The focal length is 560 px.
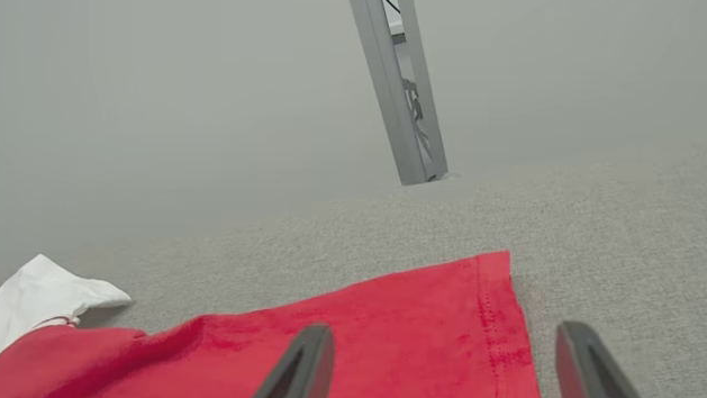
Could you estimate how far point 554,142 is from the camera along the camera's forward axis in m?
0.714

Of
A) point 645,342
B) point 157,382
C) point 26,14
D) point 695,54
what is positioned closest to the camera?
point 645,342

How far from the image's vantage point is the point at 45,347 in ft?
1.003

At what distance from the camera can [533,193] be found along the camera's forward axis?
37.6 cm

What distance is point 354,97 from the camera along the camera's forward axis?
73.3 centimetres

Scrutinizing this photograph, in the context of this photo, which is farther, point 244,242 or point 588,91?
point 588,91

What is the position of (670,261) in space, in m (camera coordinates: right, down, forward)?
(0.161, 0.030, 0.263)

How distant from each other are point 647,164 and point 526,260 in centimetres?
15.0

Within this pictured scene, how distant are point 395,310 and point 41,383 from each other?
7.07 inches

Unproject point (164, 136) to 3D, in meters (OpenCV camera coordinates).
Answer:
(-0.245, -0.077, 0.799)

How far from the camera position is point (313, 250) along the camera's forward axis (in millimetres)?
380

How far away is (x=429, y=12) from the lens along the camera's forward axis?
682mm

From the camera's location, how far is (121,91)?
78.2 cm

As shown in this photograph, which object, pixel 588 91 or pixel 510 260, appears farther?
pixel 588 91

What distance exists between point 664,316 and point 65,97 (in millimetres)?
781

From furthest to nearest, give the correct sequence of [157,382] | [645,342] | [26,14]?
1. [26,14]
2. [157,382]
3. [645,342]

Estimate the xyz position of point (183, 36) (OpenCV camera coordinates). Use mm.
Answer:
(-198, -188, 736)

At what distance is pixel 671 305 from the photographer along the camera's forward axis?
234mm

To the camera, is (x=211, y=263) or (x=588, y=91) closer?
(x=211, y=263)

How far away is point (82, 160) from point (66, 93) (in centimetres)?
9.1

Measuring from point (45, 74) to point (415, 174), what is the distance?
0.482 m

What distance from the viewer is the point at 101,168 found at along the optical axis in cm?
83.6

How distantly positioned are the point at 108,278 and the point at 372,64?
410 millimetres
